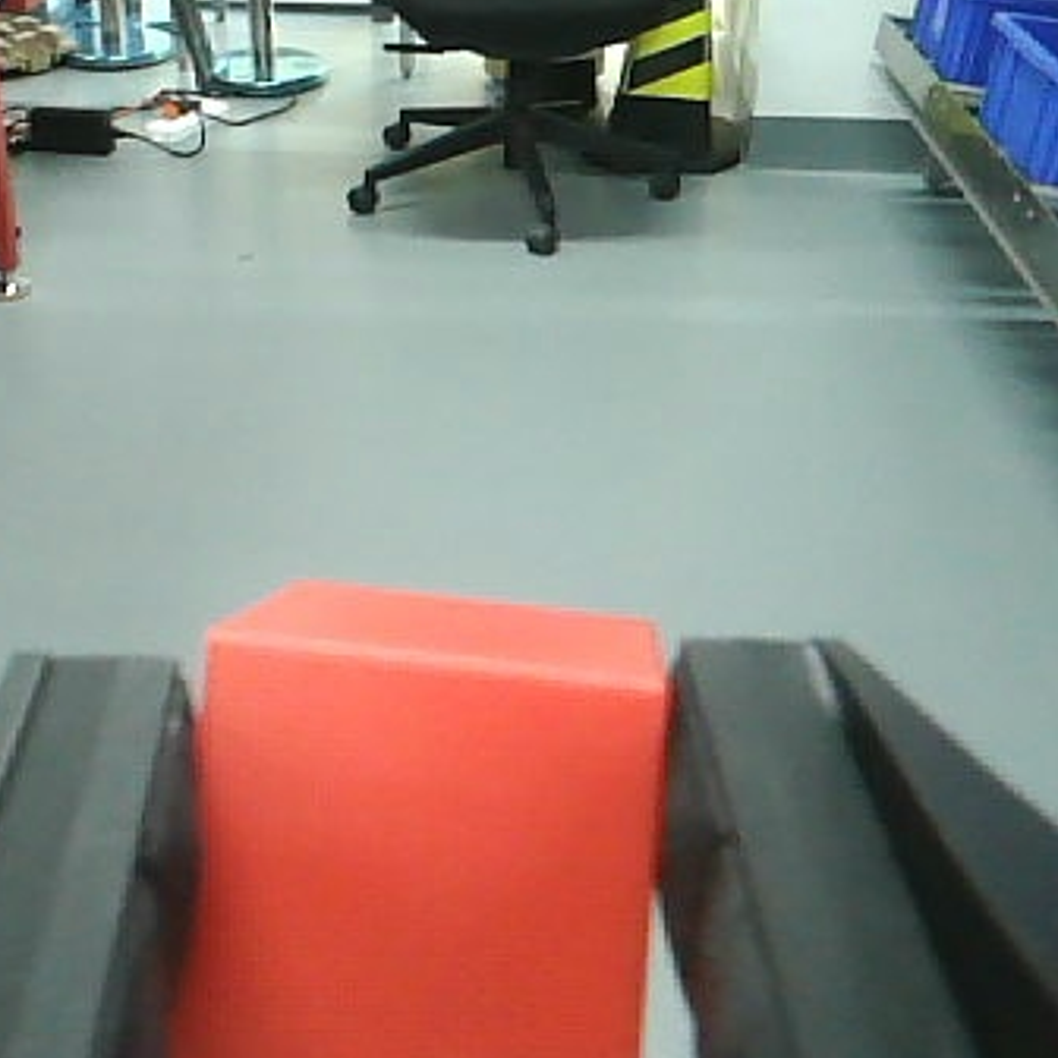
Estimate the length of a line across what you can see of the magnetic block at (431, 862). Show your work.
Physical size ≈ 3.0 cm
Endpoints: (206, 842), (654, 882)
Size in pixels = √((654 - 206)² + (882 - 842)²) = 450 px
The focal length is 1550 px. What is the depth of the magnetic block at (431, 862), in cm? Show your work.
Distance from the camera = focal length × physical size / size in pixels = 1550 × 3.0 / 450 = 10.3 cm
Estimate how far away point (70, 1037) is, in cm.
7.6
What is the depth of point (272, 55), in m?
3.663
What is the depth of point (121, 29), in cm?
388.2
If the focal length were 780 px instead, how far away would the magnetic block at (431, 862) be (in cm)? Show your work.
Distance from the camera = focal length × physical size / size in pixels = 780 × 3.0 / 450 = 5.2 cm
